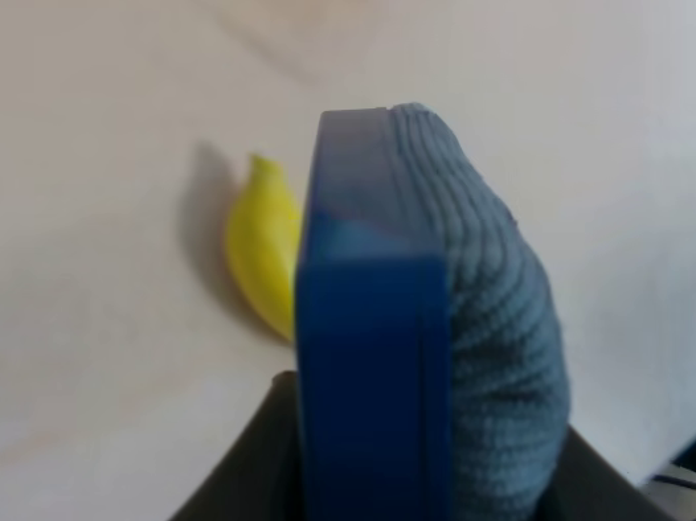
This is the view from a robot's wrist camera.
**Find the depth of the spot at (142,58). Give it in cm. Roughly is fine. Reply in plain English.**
I'd say 29 cm.

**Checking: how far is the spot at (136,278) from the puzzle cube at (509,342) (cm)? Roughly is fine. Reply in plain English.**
I'd need a view that shows the puzzle cube, and this one doesn't.

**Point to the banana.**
(262,254)

